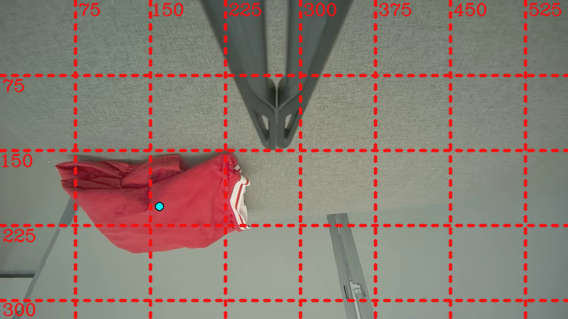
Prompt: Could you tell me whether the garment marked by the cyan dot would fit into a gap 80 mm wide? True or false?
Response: False

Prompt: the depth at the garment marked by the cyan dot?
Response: Roughly 242 mm

